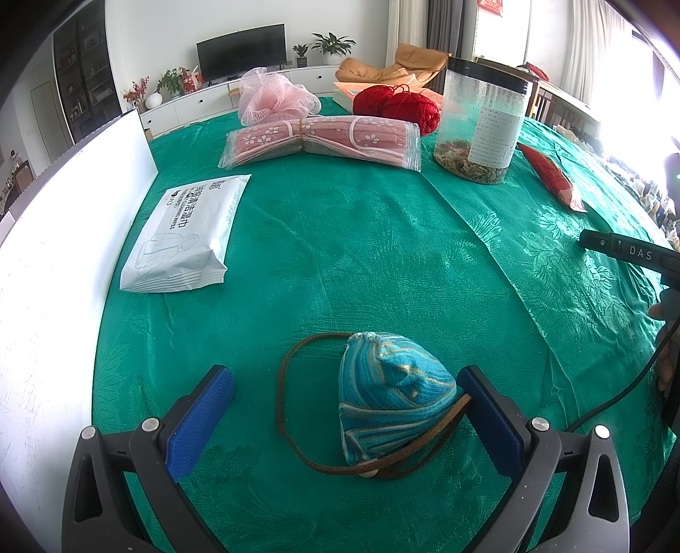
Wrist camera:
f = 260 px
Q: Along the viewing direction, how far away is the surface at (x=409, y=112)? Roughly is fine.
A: Looks like 0.24 m.
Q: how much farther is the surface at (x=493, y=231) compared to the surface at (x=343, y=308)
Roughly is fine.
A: 0.04 m, approximately.
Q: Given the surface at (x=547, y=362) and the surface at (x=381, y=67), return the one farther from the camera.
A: It would be the surface at (x=381, y=67).
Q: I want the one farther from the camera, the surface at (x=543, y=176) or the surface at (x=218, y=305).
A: The surface at (x=543, y=176), it's more distant.
